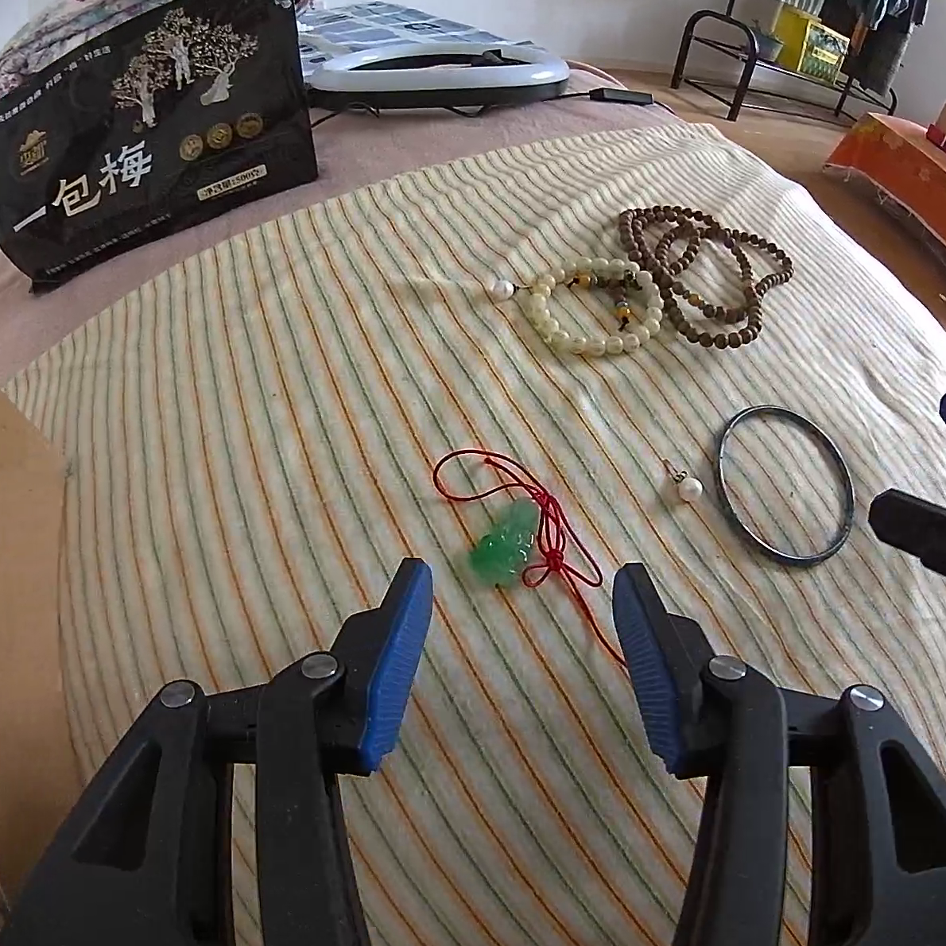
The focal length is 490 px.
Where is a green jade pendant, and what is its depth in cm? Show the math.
Position in the image: (502, 554)
Edge pixels: (483, 582), (534, 505)
Size in the image = sqrt((534 - 483)^2 + (582 - 505)^2) = 92 px
Real size ≈ 3.0 cm
Distance from the camera = focal length * real size / size in the image = 490 * 3.0 / 92 = 16.0 cm
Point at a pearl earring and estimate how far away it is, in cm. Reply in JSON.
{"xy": [684, 490], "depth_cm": 16.5}
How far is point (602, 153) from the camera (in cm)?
29.6
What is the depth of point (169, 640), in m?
0.119
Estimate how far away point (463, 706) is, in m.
0.124
